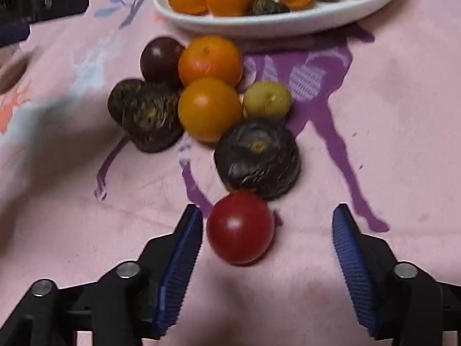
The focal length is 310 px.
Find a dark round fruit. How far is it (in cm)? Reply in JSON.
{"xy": [258, 158], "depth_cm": 14.3}
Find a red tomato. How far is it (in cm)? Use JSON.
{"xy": [240, 228], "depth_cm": 12.0}
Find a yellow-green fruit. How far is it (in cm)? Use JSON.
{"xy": [267, 99], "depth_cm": 17.1}
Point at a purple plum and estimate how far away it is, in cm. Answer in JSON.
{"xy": [160, 58], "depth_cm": 20.2}
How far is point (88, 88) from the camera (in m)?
0.25
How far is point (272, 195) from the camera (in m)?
0.15
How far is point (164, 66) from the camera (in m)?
0.20
